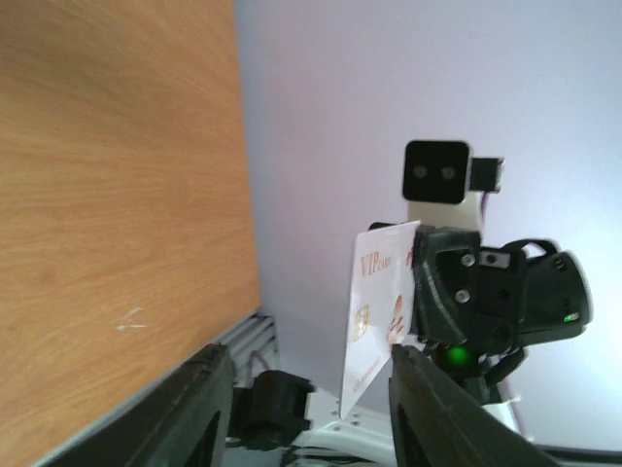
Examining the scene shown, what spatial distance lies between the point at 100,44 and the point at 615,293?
846 millimetres

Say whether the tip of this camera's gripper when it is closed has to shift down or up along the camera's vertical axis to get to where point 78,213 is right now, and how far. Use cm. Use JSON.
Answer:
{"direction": "up", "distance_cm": 5.0}

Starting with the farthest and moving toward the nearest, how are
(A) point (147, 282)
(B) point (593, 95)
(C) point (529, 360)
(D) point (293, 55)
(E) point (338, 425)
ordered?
1. (D) point (293, 55)
2. (C) point (529, 360)
3. (B) point (593, 95)
4. (E) point (338, 425)
5. (A) point (147, 282)

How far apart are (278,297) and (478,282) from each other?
609 mm

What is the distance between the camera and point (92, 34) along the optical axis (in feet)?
1.261

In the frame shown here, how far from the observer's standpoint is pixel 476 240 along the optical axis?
21.7 cm

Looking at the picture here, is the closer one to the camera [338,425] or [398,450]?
[398,450]

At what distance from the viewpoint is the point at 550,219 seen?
671 mm

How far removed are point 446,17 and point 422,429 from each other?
31.41 inches

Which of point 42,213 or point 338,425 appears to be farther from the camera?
point 338,425

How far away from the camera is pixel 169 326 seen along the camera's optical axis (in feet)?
1.561

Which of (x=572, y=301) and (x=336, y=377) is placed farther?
(x=336, y=377)

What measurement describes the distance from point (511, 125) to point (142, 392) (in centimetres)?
71.0

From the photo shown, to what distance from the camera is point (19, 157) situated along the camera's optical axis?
0.301m

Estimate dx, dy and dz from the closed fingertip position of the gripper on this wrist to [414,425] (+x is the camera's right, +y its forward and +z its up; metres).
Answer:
(0.020, -0.023, -0.003)

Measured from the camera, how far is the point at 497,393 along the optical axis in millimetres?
328

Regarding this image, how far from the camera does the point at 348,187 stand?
757mm

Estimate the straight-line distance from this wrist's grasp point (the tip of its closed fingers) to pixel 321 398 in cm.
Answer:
43.5

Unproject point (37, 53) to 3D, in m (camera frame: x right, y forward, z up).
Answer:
(-0.232, 0.323, 0.152)

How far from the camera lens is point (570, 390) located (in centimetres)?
68.3

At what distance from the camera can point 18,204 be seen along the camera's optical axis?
0.975 ft

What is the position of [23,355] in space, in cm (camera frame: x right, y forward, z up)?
(-22.1, 29.3, -9.7)

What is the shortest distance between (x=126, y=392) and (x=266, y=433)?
16.6cm

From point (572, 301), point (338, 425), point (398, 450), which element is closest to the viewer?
point (398, 450)

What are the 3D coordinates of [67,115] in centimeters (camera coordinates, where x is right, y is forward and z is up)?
(-22.2, 34.8, 10.6)

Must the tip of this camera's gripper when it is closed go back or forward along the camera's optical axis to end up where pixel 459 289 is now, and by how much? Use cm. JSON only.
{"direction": "forward", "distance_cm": 11.9}

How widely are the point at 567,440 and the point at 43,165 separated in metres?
0.908
